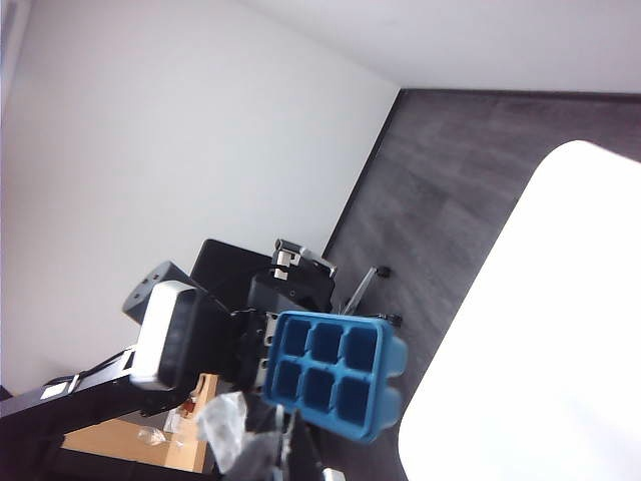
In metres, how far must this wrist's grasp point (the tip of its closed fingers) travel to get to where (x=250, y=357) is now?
0.258

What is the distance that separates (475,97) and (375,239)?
3.519ft

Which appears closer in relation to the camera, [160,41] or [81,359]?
[160,41]

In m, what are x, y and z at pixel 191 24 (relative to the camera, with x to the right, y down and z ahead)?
(-0.862, -1.375, 2.936)

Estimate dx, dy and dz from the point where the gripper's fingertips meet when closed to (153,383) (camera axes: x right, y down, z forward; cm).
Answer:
(-10.6, 5.9, 20.9)

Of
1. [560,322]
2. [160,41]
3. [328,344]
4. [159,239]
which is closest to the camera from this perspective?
[328,344]

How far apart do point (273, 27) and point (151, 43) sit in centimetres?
79.2

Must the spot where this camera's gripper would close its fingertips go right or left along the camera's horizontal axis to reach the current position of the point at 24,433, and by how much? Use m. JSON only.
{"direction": "left", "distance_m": 0.303}

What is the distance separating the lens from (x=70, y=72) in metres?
2.850

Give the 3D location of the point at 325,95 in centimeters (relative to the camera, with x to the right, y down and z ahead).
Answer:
(-0.9, -104.1, 331.1)

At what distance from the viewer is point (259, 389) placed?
1.085ft

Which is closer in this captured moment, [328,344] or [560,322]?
[328,344]

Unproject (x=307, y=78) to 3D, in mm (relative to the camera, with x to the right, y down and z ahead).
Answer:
(-129, -1137, 3236)

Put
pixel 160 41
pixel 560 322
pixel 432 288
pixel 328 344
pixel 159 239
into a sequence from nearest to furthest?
pixel 328 344 → pixel 560 322 → pixel 432 288 → pixel 160 41 → pixel 159 239

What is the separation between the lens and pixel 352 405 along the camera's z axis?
0.840 feet

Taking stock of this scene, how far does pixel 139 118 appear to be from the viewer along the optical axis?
305.3 centimetres

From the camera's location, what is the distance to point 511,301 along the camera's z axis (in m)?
0.537

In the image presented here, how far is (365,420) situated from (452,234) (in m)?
1.964

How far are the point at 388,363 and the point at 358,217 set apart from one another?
332.2cm

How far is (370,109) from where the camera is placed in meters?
3.441

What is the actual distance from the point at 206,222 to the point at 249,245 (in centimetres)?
37.3

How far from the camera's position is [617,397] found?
0.374 metres

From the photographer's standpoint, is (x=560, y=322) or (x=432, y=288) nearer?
(x=560, y=322)

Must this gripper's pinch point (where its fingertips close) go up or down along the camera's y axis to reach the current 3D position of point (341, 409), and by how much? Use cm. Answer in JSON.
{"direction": "down", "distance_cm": 5.8}

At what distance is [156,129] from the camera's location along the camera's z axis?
10.187 feet

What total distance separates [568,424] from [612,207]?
0.694 ft

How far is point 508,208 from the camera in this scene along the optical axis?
179.0cm
